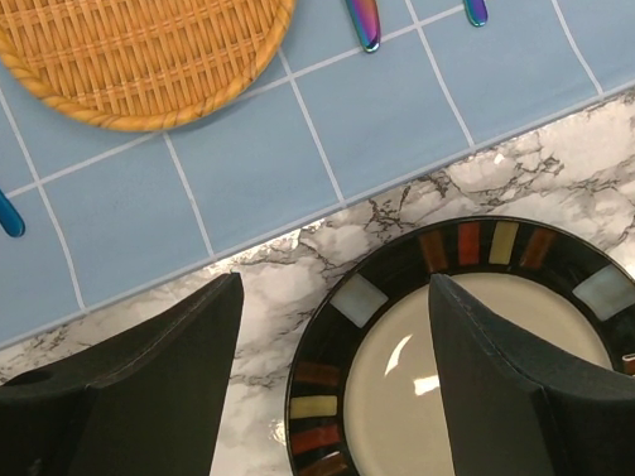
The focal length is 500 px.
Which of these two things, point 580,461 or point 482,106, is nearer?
point 580,461

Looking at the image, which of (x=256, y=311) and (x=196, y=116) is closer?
(x=196, y=116)

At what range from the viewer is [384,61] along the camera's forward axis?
289mm

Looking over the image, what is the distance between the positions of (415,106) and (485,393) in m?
0.229

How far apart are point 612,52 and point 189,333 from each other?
295mm

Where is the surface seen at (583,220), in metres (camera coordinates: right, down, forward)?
(0.161, -0.011, 0.286)

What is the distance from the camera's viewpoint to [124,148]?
11.87 inches

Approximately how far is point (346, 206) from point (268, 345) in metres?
0.096

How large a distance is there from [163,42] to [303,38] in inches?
3.17

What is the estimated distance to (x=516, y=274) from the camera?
27.4cm

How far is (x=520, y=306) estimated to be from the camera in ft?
0.916

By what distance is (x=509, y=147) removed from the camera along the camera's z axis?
0.945 feet

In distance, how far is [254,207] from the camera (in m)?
0.296

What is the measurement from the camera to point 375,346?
0.284 metres

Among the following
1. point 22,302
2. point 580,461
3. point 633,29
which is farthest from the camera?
point 22,302

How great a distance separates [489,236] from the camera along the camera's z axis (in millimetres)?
266

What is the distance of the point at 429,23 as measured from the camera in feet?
0.940

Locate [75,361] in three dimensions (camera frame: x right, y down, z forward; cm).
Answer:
(-4.1, 2.1, 8.8)

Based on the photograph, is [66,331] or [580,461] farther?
[66,331]

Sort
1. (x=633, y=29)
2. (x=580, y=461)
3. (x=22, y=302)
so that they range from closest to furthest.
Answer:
(x=580, y=461) < (x=633, y=29) < (x=22, y=302)

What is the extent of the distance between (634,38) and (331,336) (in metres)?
0.250

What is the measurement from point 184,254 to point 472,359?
231 millimetres

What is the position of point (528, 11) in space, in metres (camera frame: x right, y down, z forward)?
(0.126, -0.135, 0.282)
